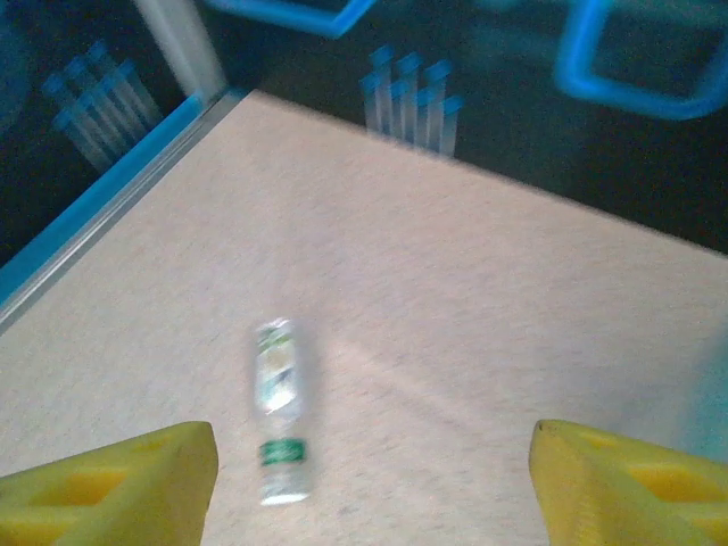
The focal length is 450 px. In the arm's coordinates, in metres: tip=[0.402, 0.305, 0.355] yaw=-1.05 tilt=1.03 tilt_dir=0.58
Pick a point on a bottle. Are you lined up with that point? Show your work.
Bottle: at (275, 410)
Where the gripper would land if it went straight down: (408, 530)
Gap right in the image ≈ -0.111 m
Gap up in the image ≈ 0.090 m
Image right, in the arm's axes = (cos(yaw), sin(yaw)) = (cos(-1.05), sin(-1.05)) = (0.498, -0.867)
Image up, in the arm's axes = (-sin(yaw), cos(yaw)) = (0.867, 0.498)
Move = gap right · image right + gap up · image up = -0.111 · (0.498, -0.867) + 0.090 · (0.867, 0.498) = (0.023, 0.141) m
Goal = tip + move = (0.402, 0.305) + (0.023, 0.141) = (0.425, 0.446) m
Distance to move = √(0.023² + 0.141²) = 0.143 m
Lined up (within 0.02 m)? 0.143 ≥ 0.02, so no
